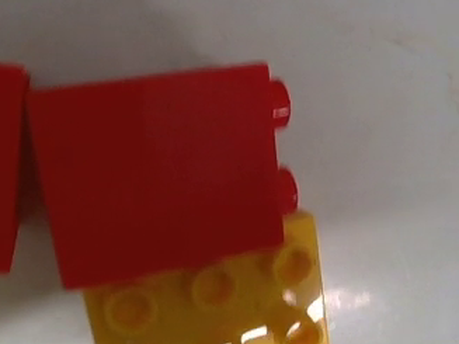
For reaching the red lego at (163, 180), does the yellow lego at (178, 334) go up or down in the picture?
up
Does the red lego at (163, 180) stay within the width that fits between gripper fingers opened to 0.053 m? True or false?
True.
